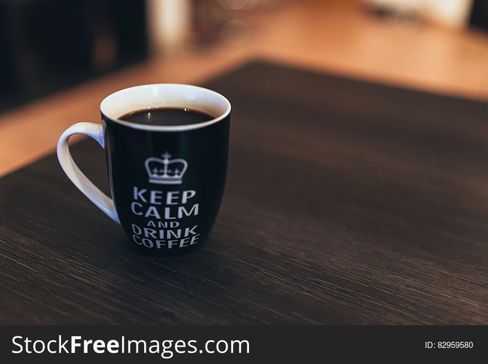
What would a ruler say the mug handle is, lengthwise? 0.074 m
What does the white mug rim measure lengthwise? 0.086 m
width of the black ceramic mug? 0.104 m
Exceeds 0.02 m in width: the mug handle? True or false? true
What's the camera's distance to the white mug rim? 0.557 m
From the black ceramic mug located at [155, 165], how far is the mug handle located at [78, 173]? 0.072 m
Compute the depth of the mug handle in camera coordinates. 0.546 m
